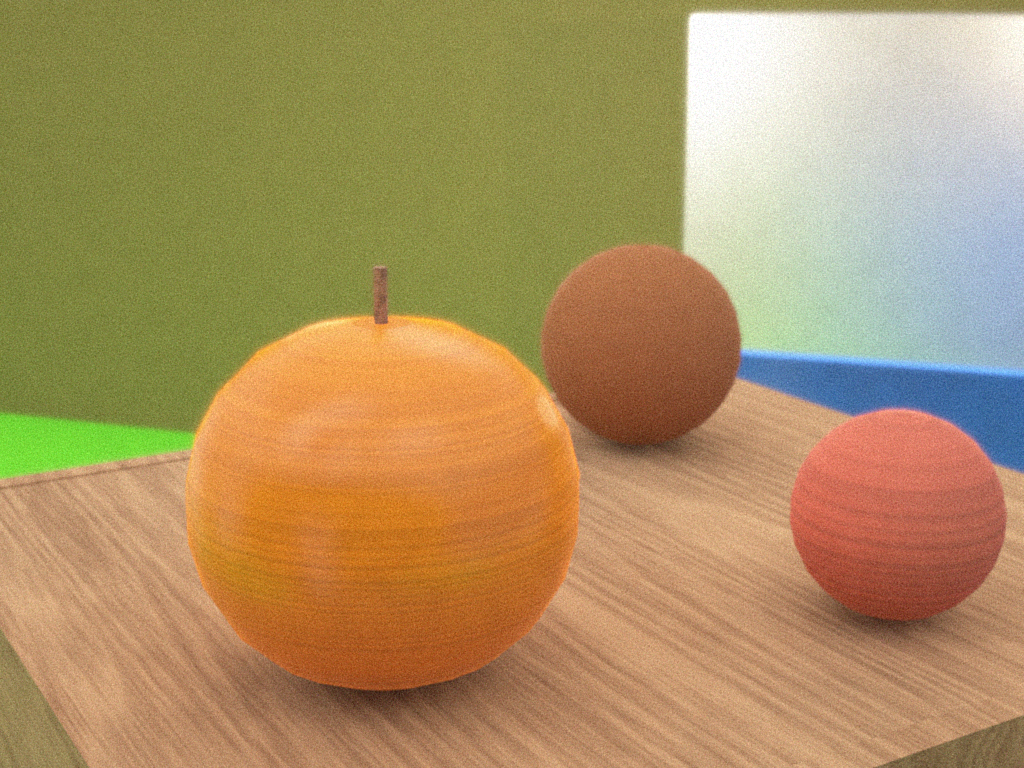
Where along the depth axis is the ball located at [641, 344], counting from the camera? 39 centimetres.
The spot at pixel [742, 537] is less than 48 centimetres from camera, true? Yep.
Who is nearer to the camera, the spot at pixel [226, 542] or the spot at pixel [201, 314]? The spot at pixel [226, 542].
